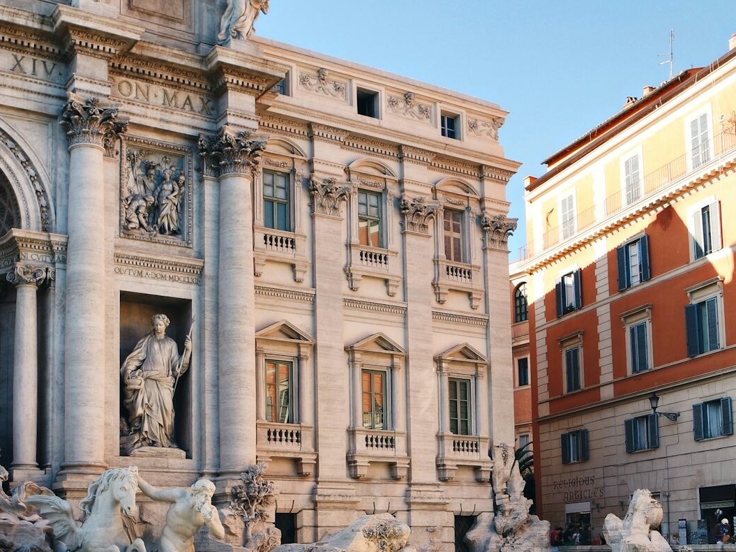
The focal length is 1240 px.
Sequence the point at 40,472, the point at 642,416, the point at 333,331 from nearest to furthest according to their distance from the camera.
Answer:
1. the point at 40,472
2. the point at 333,331
3. the point at 642,416

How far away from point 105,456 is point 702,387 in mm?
16158

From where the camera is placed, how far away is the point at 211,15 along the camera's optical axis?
26390 millimetres

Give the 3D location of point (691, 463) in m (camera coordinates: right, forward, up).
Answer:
(8.16, 32.38, -4.75)

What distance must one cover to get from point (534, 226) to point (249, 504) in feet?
68.2

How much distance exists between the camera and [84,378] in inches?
887

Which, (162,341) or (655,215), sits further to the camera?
(655,215)

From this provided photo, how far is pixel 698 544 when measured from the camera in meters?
26.9

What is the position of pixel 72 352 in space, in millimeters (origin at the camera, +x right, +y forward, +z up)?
(-5471, 22631, -1408)

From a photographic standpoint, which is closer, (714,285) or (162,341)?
(162,341)

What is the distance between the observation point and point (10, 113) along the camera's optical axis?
75.9 ft

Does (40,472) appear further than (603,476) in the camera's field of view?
No

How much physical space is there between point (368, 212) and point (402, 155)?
1.69 meters

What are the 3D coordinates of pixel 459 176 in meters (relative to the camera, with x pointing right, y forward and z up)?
(2.22, 30.88, 2.43)

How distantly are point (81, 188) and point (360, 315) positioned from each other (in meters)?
7.72

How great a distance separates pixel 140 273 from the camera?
24.4 metres

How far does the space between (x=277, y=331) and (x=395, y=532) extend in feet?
21.3

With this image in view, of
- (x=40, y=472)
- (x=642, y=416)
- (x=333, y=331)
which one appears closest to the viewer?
(x=40, y=472)

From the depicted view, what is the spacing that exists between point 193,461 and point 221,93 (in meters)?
7.66

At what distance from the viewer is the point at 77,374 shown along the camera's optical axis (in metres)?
22.5

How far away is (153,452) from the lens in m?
24.0

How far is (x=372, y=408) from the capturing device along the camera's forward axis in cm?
2824

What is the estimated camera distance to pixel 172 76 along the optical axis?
25505 millimetres
